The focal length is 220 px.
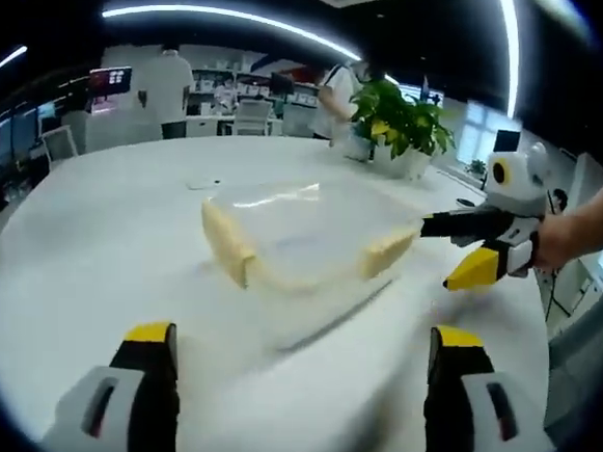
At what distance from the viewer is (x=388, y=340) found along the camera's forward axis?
14.6cm

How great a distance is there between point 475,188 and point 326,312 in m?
1.575

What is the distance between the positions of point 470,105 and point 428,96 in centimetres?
390.8

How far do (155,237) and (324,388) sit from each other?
220 millimetres

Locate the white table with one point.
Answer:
(90,239)

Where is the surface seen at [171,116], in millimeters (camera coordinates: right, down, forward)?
(-1365, -1138, 1798)

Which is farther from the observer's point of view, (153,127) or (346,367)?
(153,127)

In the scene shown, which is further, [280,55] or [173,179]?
[280,55]

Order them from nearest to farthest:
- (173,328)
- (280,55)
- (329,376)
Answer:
(173,328), (329,376), (280,55)

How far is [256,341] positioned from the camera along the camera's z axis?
0.133m

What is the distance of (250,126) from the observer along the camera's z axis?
2.590 m

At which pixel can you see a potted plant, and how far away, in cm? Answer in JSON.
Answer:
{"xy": [402, 125], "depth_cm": 57.6}

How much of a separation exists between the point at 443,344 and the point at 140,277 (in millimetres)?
224

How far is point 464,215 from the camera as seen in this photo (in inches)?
8.07

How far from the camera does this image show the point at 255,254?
3.86 inches

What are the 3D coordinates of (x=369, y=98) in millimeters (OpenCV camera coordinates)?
(221, -415, 602)

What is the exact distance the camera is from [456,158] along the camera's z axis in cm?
430.0

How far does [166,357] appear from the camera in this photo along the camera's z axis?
0.221 ft

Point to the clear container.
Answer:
[308, 234]

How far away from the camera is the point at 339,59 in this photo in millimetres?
4625
